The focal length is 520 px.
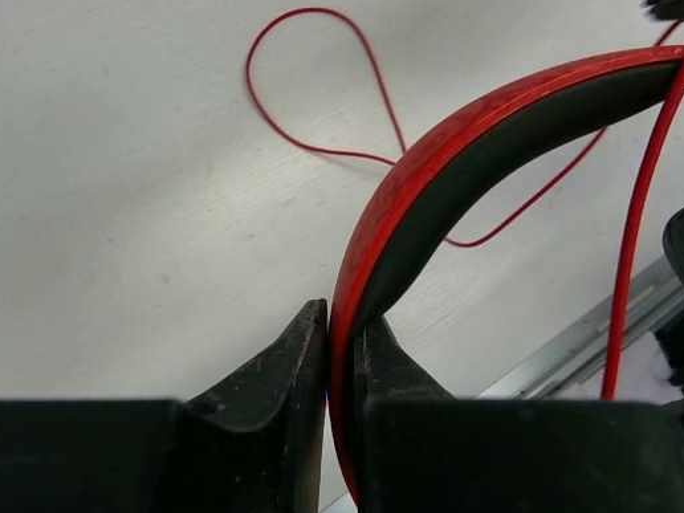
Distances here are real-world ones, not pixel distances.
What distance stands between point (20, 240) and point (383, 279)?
1.050ft

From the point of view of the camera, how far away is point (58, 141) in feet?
1.166

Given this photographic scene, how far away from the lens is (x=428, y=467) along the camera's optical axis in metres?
0.032

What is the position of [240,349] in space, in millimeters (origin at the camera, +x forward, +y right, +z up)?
(377, -72, -67)

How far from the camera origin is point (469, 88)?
43.3cm

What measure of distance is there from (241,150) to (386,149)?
0.368 ft

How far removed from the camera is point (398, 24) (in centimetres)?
42.0

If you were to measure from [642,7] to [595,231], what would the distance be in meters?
0.227

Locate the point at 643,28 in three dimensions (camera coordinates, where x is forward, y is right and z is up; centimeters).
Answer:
(48.2, 28.9, 21.9)

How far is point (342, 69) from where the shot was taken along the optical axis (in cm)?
40.7

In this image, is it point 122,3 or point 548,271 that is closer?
point 122,3

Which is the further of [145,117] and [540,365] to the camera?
[540,365]

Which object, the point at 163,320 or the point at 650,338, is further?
the point at 650,338

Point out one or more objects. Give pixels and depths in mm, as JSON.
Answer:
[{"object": "headband", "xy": [480, 133], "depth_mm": 108}]

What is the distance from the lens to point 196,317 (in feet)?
1.216

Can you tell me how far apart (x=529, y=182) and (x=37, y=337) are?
391 mm

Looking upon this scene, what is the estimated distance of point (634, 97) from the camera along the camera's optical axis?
11.1cm

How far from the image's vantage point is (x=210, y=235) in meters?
0.376
